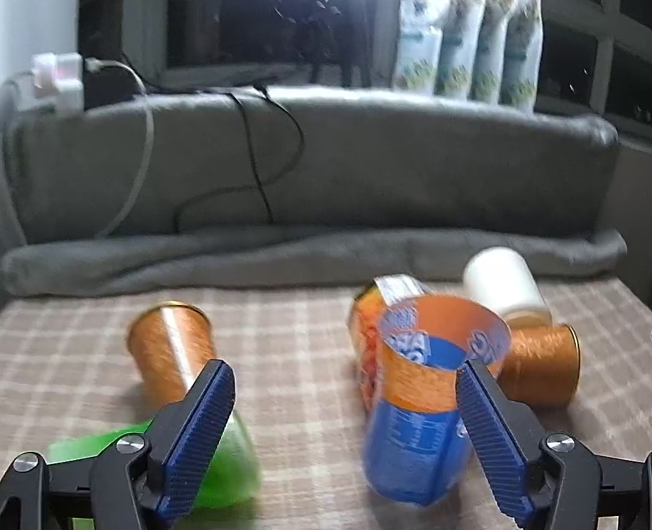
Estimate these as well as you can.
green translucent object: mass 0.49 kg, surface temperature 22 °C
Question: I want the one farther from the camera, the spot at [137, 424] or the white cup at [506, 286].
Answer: The white cup at [506, 286].

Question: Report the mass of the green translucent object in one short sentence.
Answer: The green translucent object has a mass of 0.49 kg.

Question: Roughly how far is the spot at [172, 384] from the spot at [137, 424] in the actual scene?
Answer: Roughly 2.5 inches.

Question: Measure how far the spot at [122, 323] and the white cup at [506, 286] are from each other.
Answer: Roughly 14.3 inches.

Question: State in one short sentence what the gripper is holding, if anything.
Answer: The gripper isn't holding anything, as its jaws are open.

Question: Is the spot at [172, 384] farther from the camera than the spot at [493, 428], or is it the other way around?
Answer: The spot at [172, 384].

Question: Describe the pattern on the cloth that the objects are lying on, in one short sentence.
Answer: The cloth has a beige and brown plaid pattern with pale lines.

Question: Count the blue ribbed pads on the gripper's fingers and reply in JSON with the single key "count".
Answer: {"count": 2}

